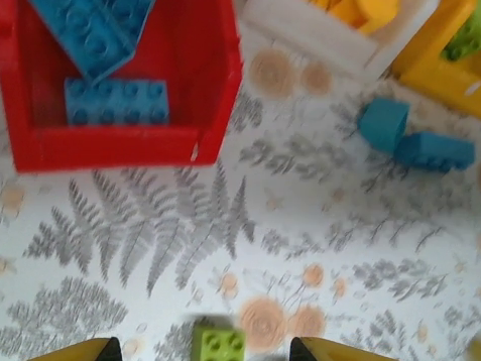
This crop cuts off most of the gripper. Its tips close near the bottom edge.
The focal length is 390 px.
The gripper's remaining advance to be level with the floral-printed table cover seen at (304, 236) is 20cm.
The fingertips lie closer to one of the orange-yellow plastic bin seen at (479, 85) and the red container seen at (188, 49): the red container.
The left-right offset of the small blue plastic brick seen at (118, 101) with respect to the end effector is 5cm left.
The approach depth from the fingertips to the square green lego seen at (217, 347) is about 12cm.
